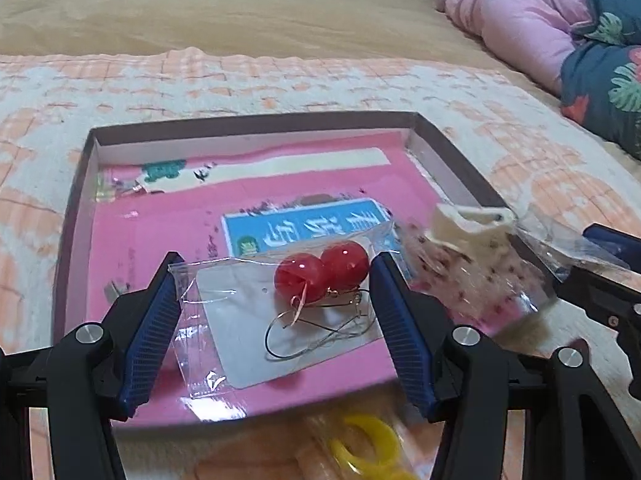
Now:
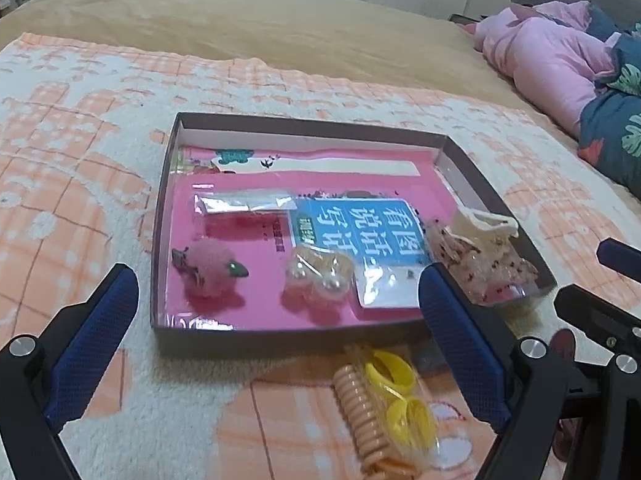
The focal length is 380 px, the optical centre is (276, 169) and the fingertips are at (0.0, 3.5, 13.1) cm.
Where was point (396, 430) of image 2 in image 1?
out of view
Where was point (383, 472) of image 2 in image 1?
out of view
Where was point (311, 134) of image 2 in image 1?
[253, 132]
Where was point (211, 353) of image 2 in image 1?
[143, 434]
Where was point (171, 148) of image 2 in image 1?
[83, 173]
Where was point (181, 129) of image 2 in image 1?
[97, 147]
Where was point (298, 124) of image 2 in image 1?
[237, 122]
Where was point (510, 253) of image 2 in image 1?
[508, 254]
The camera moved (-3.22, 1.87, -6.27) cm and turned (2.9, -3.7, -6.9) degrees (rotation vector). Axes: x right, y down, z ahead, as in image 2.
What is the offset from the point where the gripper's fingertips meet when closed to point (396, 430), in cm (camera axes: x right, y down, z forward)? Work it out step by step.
Match in image 1: out of view, so can't triangulate
Estimated depth ~ 15.1 cm
Right of the camera ~ 6.1 cm
Down from the camera ~ 13.2 cm
Offset = (right, down, depth) - fingertips = (6.1, 13.2, 15.1) - (0.0, 3.5, 13.1) = (6.1, 9.7, 2.0) cm
Between the fingers? no
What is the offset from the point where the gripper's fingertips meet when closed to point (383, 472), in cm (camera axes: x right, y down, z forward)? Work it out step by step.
Match in image 1: out of view, so can't triangulate
Estimated depth ~ 13.9 cm
Right of the camera ~ 5.4 cm
Down from the camera ~ 15.2 cm
Offset = (right, down, depth) - fingertips = (5.4, 15.2, 13.9) - (0.0, 3.5, 13.1) = (5.4, 11.7, 0.8) cm
Between the fingers? no
